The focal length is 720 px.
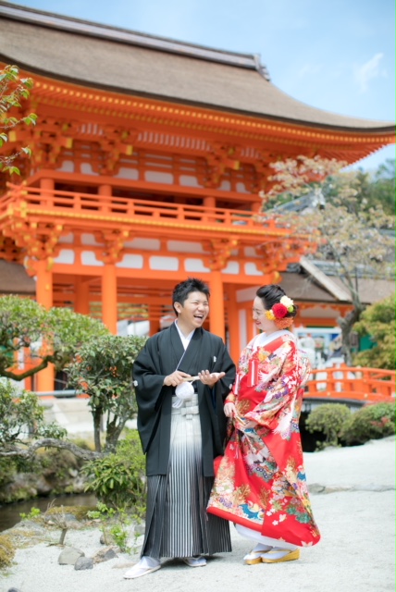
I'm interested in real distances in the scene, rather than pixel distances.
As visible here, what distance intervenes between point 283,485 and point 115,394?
2.93 m

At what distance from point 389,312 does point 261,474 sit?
12.4 metres

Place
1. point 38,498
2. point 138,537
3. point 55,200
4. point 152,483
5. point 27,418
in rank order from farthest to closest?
point 55,200
point 38,498
point 27,418
point 138,537
point 152,483

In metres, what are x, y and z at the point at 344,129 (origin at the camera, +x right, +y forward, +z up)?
(3.53, 17.28, 4.00)

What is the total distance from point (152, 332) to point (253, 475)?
17.1 meters

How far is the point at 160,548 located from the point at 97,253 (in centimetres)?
1175

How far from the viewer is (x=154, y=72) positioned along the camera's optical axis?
1800 cm

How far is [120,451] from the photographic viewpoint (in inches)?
268

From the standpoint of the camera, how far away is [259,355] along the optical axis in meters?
4.28

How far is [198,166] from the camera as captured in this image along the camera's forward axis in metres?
17.5

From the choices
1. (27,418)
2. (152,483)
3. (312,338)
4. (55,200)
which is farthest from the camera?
(312,338)

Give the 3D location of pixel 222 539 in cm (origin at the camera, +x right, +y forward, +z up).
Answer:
(15, 436, -148)

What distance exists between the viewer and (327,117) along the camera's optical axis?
750 inches

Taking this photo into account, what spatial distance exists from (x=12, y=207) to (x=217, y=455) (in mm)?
10573

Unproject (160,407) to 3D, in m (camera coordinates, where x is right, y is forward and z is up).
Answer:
(-0.23, 4.35, -0.68)

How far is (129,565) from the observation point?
4484mm

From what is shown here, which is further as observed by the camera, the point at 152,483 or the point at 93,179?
the point at 93,179

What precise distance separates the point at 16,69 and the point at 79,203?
35.3 feet

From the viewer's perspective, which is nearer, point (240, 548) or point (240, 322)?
point (240, 548)

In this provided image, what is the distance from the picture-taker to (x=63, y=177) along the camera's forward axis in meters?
15.4

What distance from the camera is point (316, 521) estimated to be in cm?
561

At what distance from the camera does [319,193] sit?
17.8 meters

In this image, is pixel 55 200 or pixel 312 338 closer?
pixel 55 200
